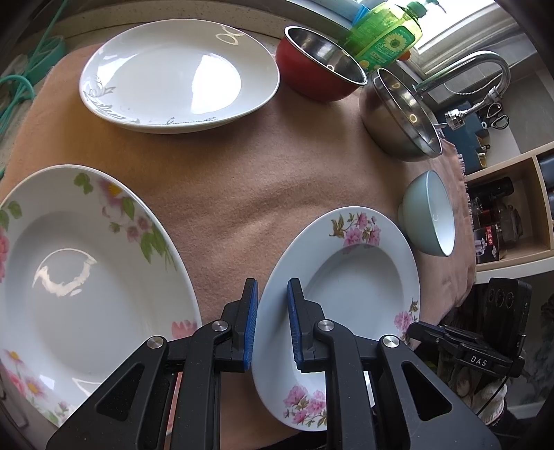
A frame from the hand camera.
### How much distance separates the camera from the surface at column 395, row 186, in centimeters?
About 24.7 cm from the camera.

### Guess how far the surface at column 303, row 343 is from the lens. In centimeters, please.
The surface at column 303, row 343 sits about 7.2 cm away.

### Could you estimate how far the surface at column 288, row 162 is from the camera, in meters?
I'd estimate 0.174 m.

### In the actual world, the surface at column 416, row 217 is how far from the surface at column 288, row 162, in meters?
About 0.151 m.

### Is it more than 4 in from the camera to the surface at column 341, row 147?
yes

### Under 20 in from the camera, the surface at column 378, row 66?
yes

